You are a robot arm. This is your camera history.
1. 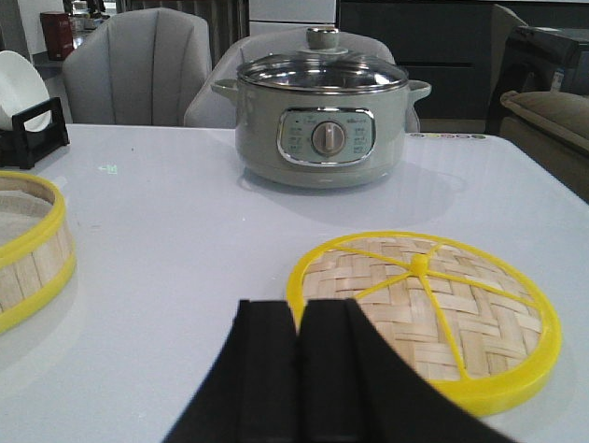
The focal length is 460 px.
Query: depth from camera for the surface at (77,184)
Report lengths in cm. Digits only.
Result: 63.0
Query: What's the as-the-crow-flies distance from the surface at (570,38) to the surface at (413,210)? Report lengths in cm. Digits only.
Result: 152.3
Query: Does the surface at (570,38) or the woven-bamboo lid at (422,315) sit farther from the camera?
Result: surface at (570,38)
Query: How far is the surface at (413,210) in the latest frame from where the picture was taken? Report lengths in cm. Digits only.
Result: 58.2
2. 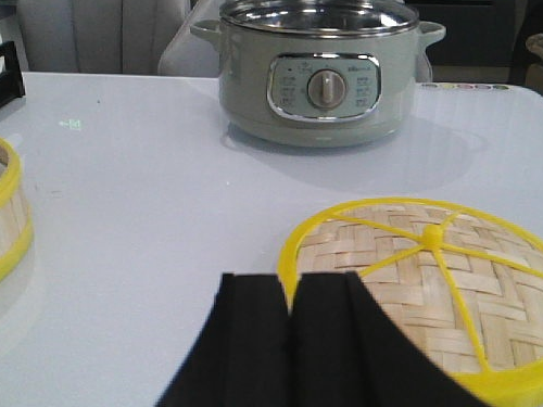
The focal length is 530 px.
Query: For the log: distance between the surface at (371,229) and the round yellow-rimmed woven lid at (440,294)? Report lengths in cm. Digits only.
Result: 8.5
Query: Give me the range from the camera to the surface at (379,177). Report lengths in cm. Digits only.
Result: 56.8
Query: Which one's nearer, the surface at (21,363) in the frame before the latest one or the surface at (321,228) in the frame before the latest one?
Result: surface at (21,363) in the frame before the latest one
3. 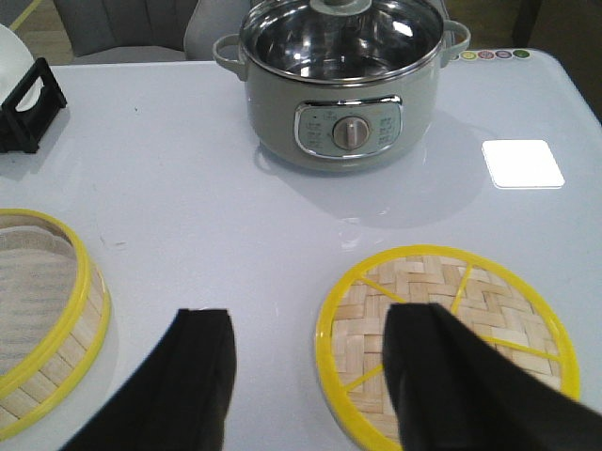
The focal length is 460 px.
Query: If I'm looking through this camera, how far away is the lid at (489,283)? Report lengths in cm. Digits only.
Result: 44.5
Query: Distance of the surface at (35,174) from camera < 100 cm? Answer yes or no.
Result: Yes
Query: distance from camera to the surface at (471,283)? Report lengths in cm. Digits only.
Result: 44.1
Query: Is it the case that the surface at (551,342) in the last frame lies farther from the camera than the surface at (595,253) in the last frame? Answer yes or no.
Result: No
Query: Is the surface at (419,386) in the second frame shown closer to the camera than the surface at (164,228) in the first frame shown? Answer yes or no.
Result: Yes
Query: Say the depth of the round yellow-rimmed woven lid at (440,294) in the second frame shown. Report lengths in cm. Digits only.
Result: 34.9
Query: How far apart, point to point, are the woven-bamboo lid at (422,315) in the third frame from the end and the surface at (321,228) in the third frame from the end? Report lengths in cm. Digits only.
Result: 20.8
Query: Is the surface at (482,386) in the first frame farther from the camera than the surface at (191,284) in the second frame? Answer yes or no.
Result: No
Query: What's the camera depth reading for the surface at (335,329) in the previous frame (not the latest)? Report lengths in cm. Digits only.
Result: 9.8
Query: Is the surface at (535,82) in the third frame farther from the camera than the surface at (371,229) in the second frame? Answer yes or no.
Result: Yes
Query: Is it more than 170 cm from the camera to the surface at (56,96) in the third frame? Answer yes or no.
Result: No
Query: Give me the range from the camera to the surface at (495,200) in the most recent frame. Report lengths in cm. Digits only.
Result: 55.0
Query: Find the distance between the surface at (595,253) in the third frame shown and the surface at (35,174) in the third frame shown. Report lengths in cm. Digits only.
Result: 68.0
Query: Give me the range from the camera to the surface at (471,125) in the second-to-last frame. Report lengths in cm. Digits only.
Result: 70.4
